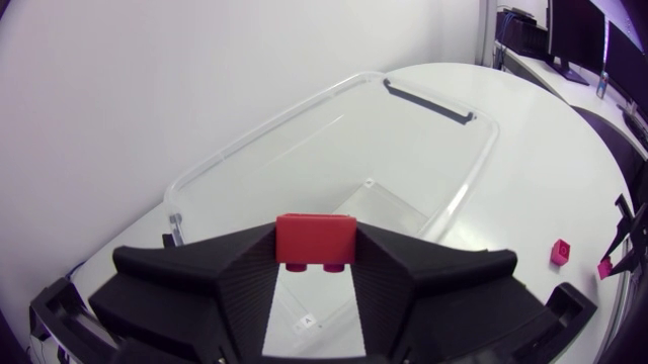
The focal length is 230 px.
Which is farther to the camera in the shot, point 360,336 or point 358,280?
point 360,336

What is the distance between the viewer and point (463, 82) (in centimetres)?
56.9

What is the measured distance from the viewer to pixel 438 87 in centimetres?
55.9

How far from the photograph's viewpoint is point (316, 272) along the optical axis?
11.01 inches

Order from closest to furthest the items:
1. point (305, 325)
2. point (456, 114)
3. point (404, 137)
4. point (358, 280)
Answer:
point (358, 280), point (456, 114), point (305, 325), point (404, 137)

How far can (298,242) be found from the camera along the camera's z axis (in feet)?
0.301

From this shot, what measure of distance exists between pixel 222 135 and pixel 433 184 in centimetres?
42.7

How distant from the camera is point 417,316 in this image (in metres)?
0.037

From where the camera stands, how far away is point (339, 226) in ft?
0.302

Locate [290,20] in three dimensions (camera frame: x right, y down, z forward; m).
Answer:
(-0.052, -0.308, 0.419)

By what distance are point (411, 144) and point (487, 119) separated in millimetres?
245

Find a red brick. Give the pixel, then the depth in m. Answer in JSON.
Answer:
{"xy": [315, 241], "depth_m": 0.092}

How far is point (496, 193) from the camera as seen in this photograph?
0.975 ft

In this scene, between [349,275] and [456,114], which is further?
[349,275]

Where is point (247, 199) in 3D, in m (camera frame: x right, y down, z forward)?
(-0.072, 0.038, 0.238)

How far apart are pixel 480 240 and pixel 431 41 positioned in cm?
84.2

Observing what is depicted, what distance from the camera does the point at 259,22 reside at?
0.384 meters

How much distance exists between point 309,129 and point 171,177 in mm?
358
